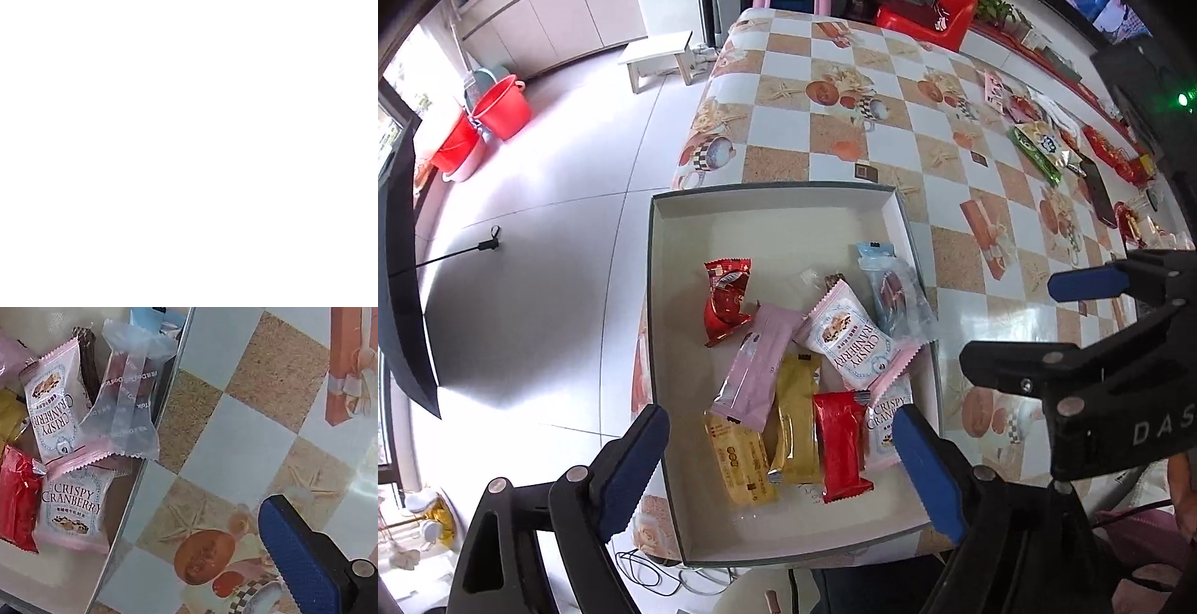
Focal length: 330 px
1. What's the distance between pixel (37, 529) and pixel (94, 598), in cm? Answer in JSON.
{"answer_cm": 6.5}
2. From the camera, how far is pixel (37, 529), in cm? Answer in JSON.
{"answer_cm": 22.2}
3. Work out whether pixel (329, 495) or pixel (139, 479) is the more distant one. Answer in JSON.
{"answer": "pixel (329, 495)"}
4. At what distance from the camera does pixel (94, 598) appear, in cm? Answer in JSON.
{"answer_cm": 22.1}
